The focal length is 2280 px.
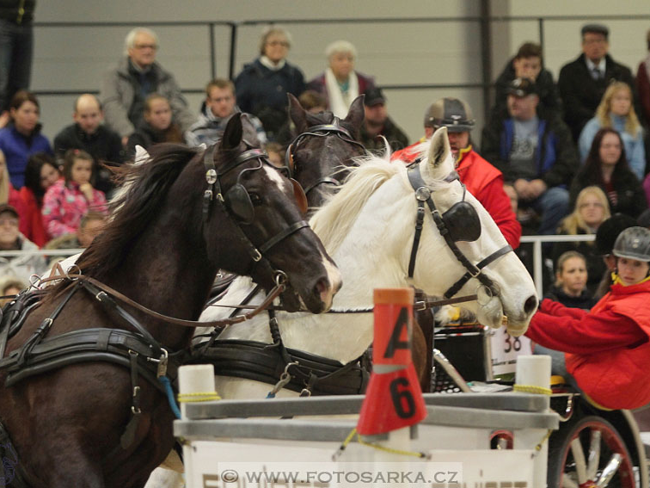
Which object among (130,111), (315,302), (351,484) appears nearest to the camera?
(351,484)

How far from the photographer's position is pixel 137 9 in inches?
982

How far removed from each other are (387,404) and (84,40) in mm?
19337

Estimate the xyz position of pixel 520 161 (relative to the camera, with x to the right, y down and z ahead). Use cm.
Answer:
(170, -72, 1979)

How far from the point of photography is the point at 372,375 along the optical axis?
560 cm

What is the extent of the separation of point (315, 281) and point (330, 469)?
7.68ft

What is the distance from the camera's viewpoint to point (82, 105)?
62.3 feet

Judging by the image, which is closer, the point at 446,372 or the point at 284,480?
the point at 284,480

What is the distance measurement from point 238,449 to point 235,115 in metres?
2.43

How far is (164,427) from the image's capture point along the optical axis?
27.6 feet

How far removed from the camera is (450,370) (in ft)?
36.4

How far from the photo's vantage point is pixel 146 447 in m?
8.35

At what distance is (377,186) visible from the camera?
9.35 meters

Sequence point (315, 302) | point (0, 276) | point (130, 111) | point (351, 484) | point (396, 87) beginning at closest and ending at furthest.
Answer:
1. point (351, 484)
2. point (315, 302)
3. point (0, 276)
4. point (130, 111)
5. point (396, 87)

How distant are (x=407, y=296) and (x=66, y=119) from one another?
18513 millimetres

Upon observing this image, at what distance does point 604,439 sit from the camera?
12.7 m

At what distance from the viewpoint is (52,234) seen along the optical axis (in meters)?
17.4

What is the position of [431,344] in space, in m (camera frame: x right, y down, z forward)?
(0.49, 0.46, 10.43)

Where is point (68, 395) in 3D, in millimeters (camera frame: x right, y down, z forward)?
(-899, 530, 7998)

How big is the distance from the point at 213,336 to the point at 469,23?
1710 centimetres

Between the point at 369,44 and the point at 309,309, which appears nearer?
the point at 309,309

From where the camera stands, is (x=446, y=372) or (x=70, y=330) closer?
(x=70, y=330)

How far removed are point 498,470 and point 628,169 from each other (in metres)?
13.7
